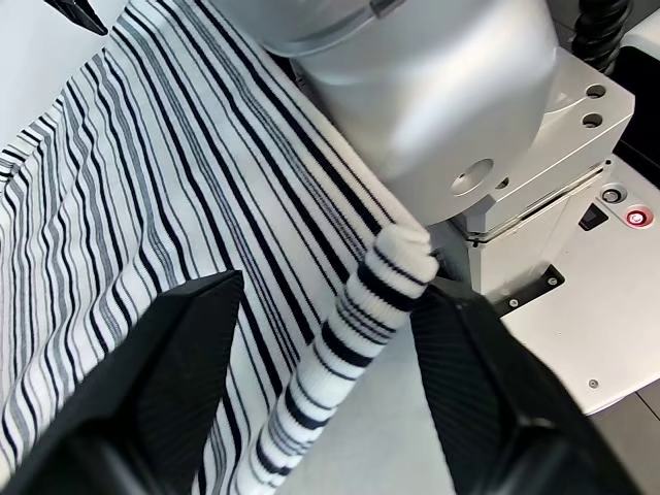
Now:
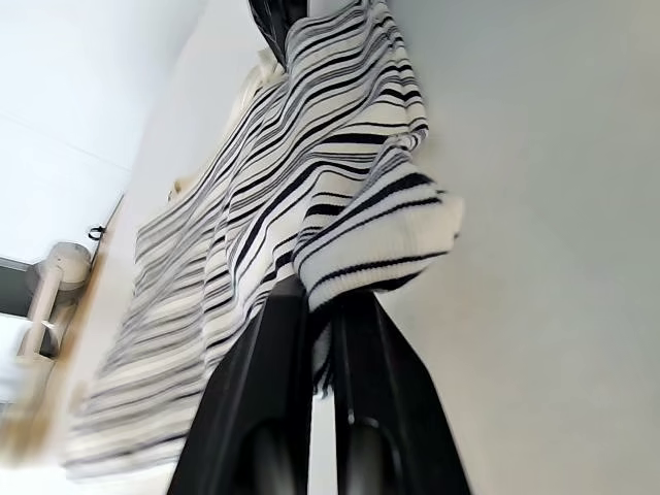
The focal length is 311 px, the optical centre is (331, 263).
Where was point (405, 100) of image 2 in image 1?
moved
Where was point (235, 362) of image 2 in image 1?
on the gripper
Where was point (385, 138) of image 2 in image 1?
moved
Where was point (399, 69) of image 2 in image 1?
moved
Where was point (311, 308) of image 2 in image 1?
moved
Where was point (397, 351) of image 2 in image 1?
on the gripper
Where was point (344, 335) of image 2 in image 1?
on the gripper
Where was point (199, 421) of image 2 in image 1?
on the gripper
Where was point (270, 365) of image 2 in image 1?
on the gripper
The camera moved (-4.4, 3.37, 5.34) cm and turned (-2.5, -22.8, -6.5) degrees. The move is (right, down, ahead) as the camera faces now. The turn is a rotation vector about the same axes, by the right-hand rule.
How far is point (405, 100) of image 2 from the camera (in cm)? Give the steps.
In image 1: it moved, so can't triangulate
Estimated depth ≈ 14.3 cm
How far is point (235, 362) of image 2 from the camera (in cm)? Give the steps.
In image 1: it moves with the camera, so can't triangulate
Estimated depth ≈ 6.2 cm
